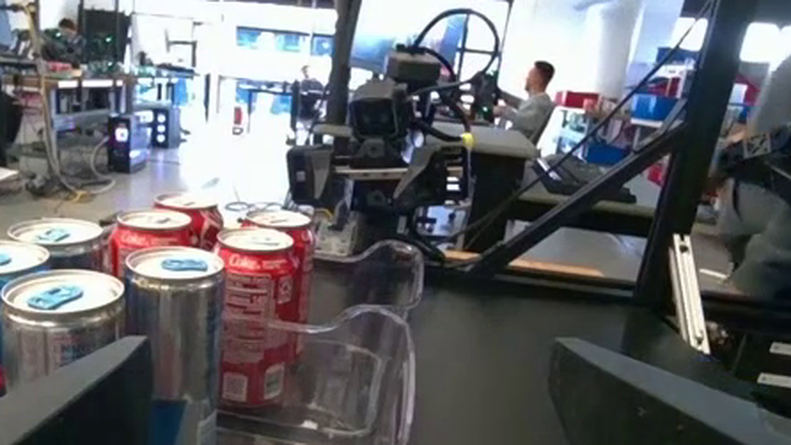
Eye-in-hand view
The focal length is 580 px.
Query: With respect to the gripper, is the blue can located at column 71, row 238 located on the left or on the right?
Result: left
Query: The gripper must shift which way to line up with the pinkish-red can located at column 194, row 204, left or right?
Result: left
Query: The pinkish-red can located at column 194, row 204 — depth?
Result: 481 mm
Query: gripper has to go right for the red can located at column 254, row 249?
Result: no
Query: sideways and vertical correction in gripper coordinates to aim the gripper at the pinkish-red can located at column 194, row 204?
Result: left by 110 mm / down by 63 mm
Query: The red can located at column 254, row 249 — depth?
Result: 397 mm
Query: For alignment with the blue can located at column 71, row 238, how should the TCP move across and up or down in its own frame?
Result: left by 154 mm / down by 48 mm
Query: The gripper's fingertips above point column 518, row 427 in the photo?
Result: yes
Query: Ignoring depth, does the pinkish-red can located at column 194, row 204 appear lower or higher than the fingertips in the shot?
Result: higher
